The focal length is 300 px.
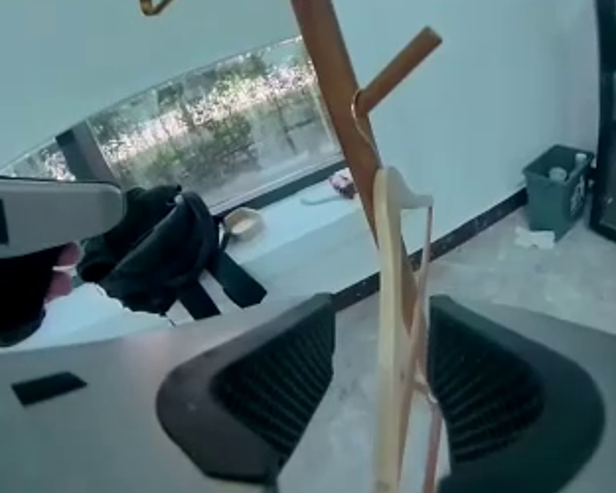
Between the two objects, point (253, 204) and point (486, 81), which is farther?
point (253, 204)

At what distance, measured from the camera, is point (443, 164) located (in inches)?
36.24

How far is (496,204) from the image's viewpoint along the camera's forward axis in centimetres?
107.8

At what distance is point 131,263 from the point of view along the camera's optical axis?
2.462 ft

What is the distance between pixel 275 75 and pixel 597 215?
1.33 m

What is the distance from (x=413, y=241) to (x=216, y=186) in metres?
0.79

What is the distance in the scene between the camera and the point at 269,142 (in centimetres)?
113.5

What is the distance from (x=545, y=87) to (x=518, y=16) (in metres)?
0.34

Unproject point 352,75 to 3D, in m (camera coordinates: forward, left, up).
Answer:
(0.217, -0.033, 0.140)

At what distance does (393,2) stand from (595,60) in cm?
92.0

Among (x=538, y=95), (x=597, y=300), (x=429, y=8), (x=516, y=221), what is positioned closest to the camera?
(x=429, y=8)

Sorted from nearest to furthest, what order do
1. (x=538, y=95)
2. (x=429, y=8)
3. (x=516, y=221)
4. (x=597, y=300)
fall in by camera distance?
(x=429, y=8)
(x=597, y=300)
(x=538, y=95)
(x=516, y=221)

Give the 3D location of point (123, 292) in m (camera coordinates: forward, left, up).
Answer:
(0.806, 0.498, -0.144)

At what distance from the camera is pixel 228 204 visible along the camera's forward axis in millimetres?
1171

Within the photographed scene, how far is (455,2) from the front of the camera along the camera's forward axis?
62.0 centimetres

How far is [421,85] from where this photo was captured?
756 millimetres

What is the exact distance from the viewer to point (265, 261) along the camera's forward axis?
38.15 inches

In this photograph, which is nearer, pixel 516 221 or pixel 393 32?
pixel 393 32

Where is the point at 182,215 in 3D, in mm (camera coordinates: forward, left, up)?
(814, 341, 71)

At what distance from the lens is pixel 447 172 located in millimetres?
941

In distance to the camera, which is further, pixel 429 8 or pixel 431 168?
pixel 431 168

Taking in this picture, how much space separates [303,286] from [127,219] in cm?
57.7

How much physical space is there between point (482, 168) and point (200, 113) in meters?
1.09
